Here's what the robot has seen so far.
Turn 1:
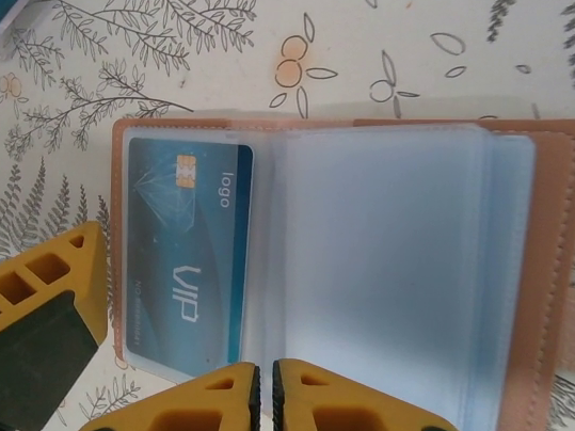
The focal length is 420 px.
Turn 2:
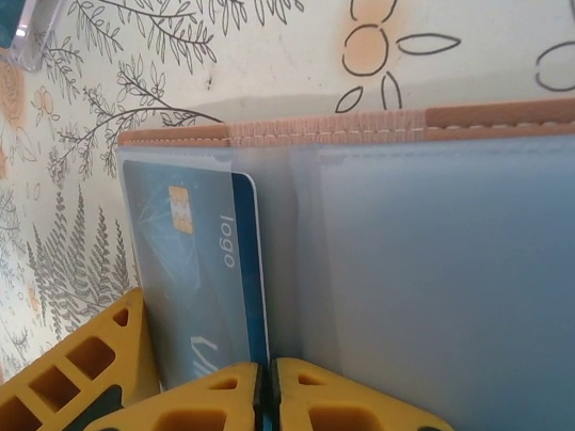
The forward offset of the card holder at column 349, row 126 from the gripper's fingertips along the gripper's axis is 0.01 metres.
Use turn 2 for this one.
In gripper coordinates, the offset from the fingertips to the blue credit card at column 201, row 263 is 0.02 metres left, 0.02 metres up and 0.02 metres forward.
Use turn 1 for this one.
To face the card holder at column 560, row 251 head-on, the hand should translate 0.07 metres right and 0.02 metres up.
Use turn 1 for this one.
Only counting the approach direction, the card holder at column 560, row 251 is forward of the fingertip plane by 0.02 metres.
